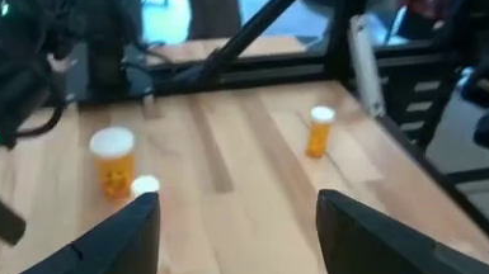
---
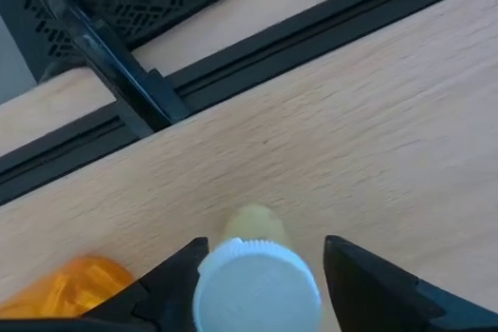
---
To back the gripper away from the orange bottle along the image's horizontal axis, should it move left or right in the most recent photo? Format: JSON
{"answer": "right"}

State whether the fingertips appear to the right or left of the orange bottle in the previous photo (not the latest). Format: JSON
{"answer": "right"}

